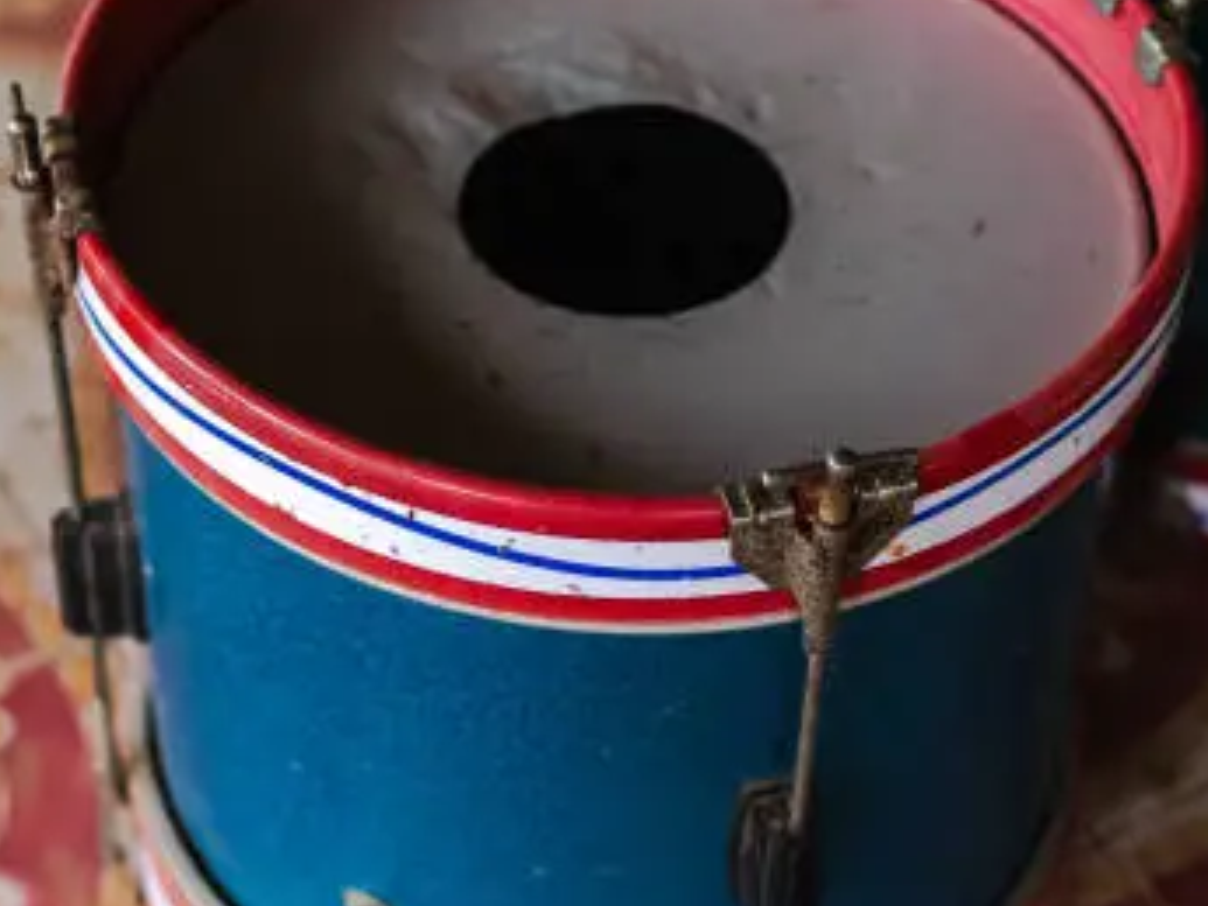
Input: What's the camera depth reading for the blue drum shell at (600, 781)? (Unit: m) Number only.
Output: 1.48
Input: What's the camera depth reading for the metal tension rod at (50, 281)? (Unit: m) Number only.
Output: 1.50
Input: What's the camera depth reading for the drum head at (628, 197)? (Unit: m) Number only.
Output: 1.52
Input: What's the camera depth reading for point (632, 274)? (Unit: m) Number only.
Output: 1.50
Input: What's the camera depth reading for point (712, 746)? (Unit: m) Number only.
Output: 1.46
Input: What's the camera depth reading for point (674, 236)? (Unit: m) Number only.
Output: 1.51
Input: Any idea how far point (632, 274) is from the metal tension rod at (50, 281)? (Unit: m) Number only.
Output: 0.20
